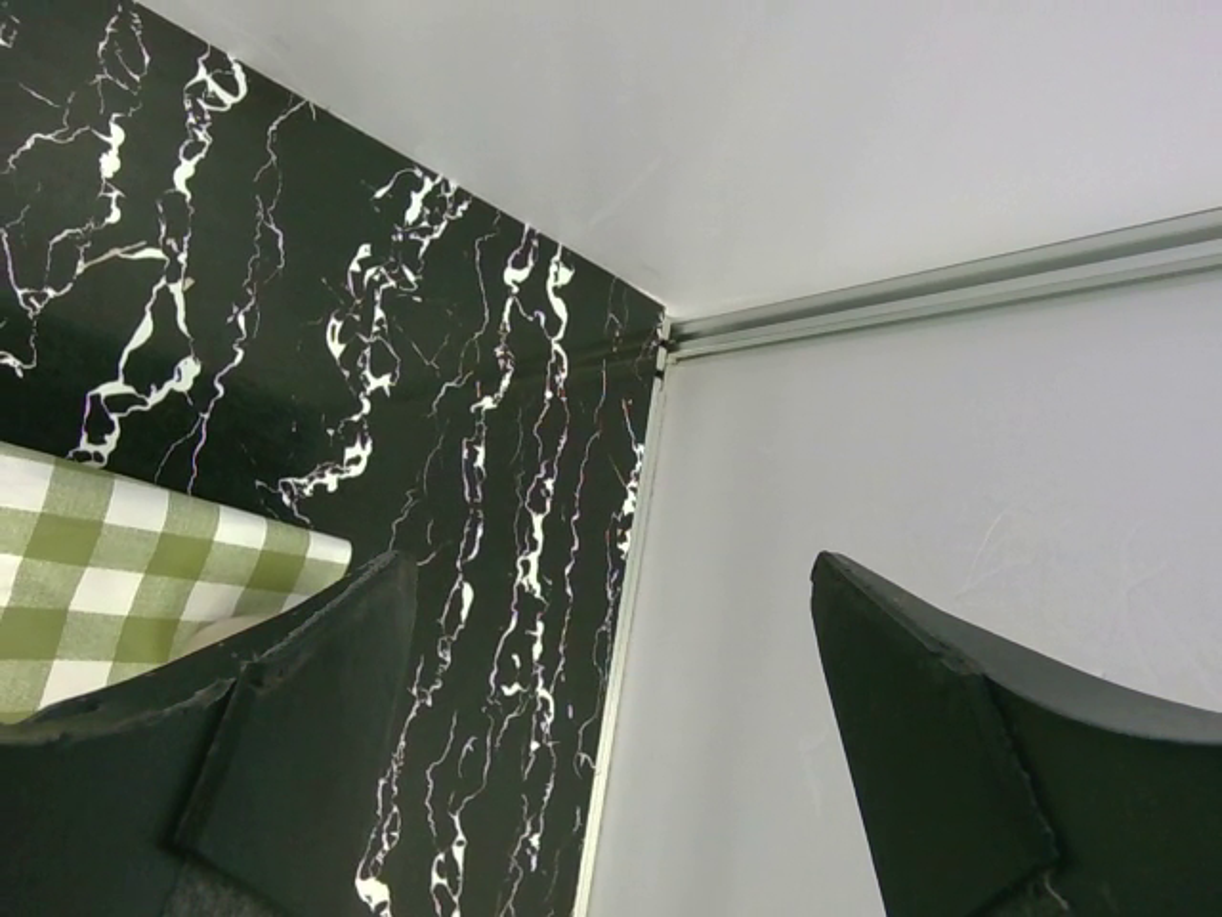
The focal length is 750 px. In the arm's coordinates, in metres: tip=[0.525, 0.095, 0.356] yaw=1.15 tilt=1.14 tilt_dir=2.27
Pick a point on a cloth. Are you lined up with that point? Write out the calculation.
Cloth: at (117, 564)
Going straight down, the gripper lands at: (184, 547)
Offset right in the picture ≈ -0.028 m
Offset up in the picture ≈ -0.008 m
Picture right, in the arm's axes = (cos(yaw), sin(yaw)) = (cos(1.15), sin(1.15)) = (0.408, 0.913)
Picture up, in the arm's axes = (-sin(yaw), cos(yaw)) = (-0.913, 0.408)
Move = offset right · picture right + offset up · picture up = -0.028 · (0.408, 0.913) + (-0.008) · (-0.913, 0.408) = (-0.004, -0.029) m
Goal = tip + move = (0.525, 0.095) + (-0.004, -0.029) = (0.521, 0.066) m
Length of the move = √((-0.004)² + (-0.029)²) = 0.029 m
Lined up (within 0.02 m)? 0.029 ≥ 0.02, so no
